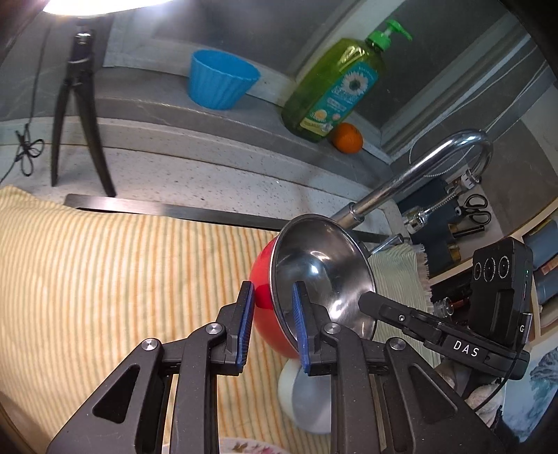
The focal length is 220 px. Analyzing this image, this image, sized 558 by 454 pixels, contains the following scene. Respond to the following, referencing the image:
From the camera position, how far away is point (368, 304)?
0.152 m

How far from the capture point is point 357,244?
173mm

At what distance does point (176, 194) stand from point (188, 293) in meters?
0.146

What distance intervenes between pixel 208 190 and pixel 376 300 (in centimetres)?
26.5

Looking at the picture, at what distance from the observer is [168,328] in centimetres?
16.7

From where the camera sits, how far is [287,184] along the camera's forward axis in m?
0.410

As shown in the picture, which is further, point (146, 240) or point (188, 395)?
point (146, 240)

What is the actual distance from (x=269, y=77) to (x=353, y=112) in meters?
0.266

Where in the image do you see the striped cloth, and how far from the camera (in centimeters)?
(122, 272), 16.6 centimeters

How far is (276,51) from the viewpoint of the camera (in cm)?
29.2

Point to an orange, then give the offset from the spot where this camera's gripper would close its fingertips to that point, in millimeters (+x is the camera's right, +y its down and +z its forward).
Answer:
(346, 138), offset (144, -223, 255)

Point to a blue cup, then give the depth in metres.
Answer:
[223, 80], 0.221 metres

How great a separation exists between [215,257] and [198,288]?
4.2cm

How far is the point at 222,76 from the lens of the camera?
214 millimetres

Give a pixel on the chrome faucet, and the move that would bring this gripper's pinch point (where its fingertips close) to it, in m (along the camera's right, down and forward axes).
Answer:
[429,167], offset (0.189, -0.114, 0.075)

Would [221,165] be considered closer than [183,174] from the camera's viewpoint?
No

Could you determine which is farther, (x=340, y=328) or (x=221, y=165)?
(x=221, y=165)

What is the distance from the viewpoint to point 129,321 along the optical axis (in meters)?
0.150

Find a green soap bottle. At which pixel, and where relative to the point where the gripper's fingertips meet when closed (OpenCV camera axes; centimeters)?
[334,80], offset (8.9, -26.0, 12.3)

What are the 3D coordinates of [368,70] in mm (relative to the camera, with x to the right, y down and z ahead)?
(139, -242, 231)

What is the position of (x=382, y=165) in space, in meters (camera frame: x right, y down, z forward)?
(0.320, -0.199, 0.559)

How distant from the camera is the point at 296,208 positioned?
38.9 centimetres
